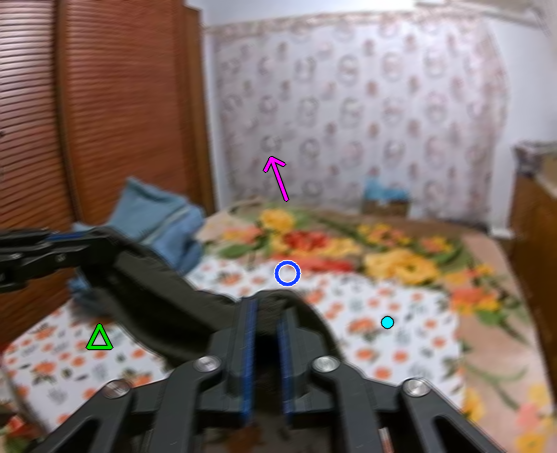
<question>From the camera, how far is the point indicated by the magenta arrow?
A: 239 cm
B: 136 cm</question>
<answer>A: 239 cm</answer>
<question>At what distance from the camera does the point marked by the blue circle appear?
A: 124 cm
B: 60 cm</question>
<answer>B: 60 cm</answer>
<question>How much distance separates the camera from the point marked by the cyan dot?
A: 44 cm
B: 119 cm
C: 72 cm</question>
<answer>A: 44 cm</answer>
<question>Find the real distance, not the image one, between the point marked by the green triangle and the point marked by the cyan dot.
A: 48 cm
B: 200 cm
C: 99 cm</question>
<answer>A: 48 cm</answer>
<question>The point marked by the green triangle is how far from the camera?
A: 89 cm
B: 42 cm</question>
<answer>B: 42 cm</answer>
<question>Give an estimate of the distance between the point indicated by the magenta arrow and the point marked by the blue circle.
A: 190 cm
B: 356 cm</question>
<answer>A: 190 cm</answer>
